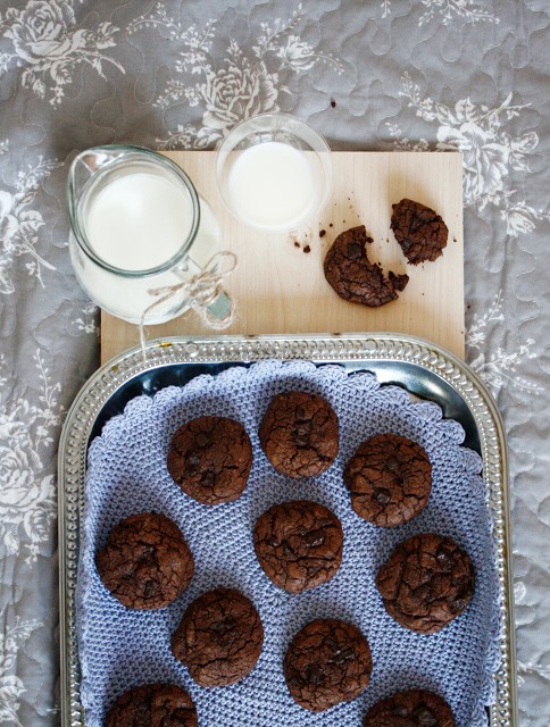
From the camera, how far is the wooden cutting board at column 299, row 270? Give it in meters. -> 0.901
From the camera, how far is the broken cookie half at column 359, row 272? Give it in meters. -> 0.884
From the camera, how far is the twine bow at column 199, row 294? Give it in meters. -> 0.823
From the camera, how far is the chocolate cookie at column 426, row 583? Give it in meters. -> 0.854
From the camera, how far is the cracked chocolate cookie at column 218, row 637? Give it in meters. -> 0.846
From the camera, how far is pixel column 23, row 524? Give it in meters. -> 0.900
